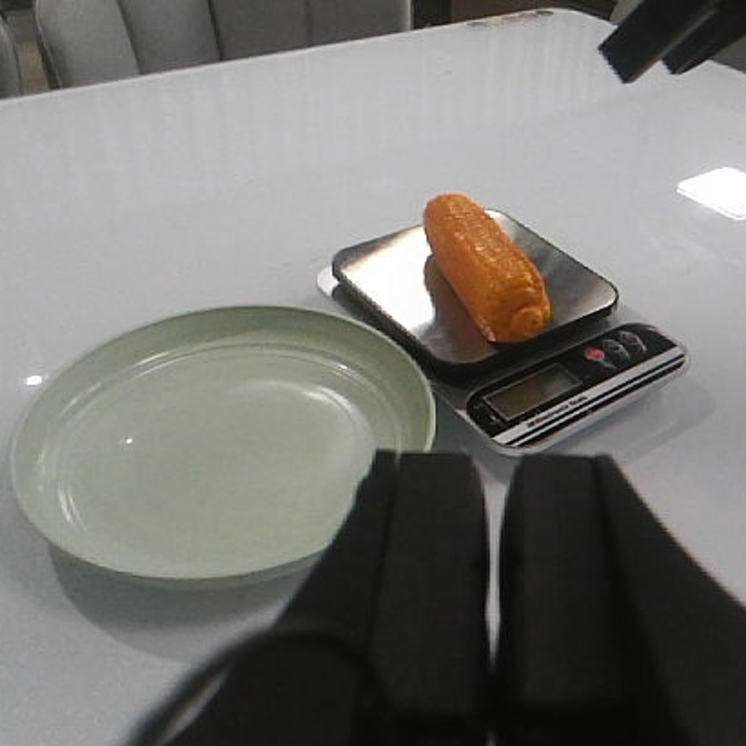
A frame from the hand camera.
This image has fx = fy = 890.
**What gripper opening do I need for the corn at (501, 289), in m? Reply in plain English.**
In reality, the corn at (501, 289) is 0.043 metres wide.

